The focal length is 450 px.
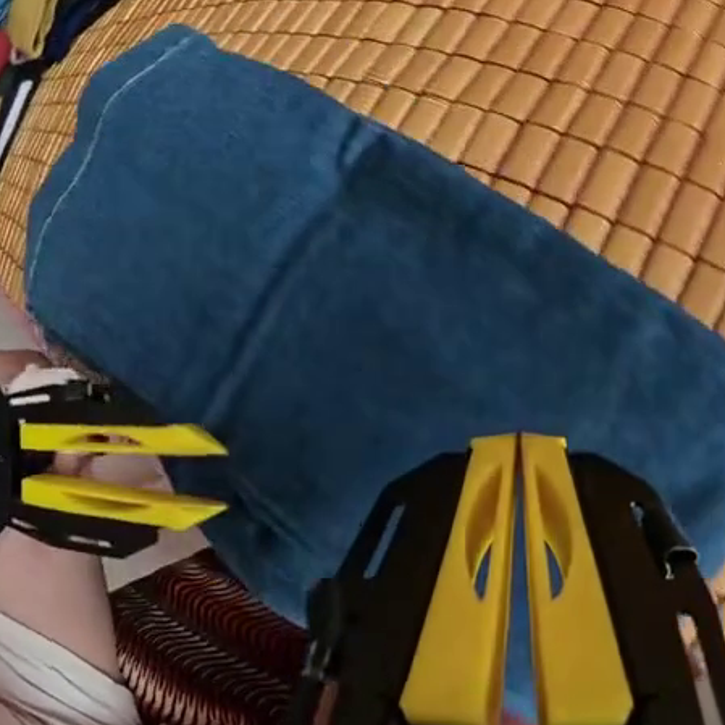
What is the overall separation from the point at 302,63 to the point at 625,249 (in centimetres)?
30.3

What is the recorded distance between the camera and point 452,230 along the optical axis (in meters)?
0.240

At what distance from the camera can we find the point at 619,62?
23.2 cm

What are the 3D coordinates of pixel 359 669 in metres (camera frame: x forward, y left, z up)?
(0.060, 0.003, -0.046)

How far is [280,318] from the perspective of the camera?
278mm

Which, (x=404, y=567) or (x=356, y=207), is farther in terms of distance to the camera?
(x=356, y=207)

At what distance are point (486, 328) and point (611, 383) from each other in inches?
2.71

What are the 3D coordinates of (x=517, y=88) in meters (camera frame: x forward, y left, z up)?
(0.261, -0.087, 0.184)

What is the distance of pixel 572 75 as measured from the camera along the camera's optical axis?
0.246 metres

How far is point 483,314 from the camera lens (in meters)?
0.226

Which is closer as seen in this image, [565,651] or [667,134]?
[565,651]

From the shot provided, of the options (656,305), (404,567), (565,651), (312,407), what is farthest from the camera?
(312,407)

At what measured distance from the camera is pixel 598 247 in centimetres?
22.0

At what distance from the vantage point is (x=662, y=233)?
20.5 cm

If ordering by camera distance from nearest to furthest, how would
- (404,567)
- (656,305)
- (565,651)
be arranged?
1. (565,651)
2. (404,567)
3. (656,305)

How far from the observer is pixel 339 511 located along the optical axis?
0.244m

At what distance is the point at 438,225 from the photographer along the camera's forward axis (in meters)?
0.245

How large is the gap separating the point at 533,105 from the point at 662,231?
11.9cm

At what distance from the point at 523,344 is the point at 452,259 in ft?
0.200

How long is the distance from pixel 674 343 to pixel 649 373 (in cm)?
2.0

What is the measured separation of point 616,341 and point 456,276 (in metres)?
0.090

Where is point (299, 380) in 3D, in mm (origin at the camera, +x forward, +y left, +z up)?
(268, 37, -10)

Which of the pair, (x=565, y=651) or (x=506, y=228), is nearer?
(x=565, y=651)
